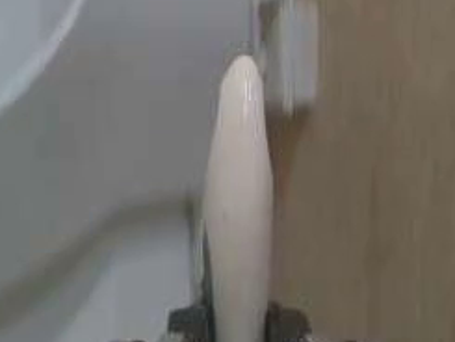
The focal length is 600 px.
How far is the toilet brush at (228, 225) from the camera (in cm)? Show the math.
Physical size ≈ 2.2 cm
Endpoints: (201, 225), (272, 225)
Size in pixels = 272 − 201 = 71 px
Distance = focal length × physical size / size in pixels = 600 × 2.2 / 71 = 18.6 cm
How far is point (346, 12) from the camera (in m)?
0.662
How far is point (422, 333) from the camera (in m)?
0.617
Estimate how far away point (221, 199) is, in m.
0.190
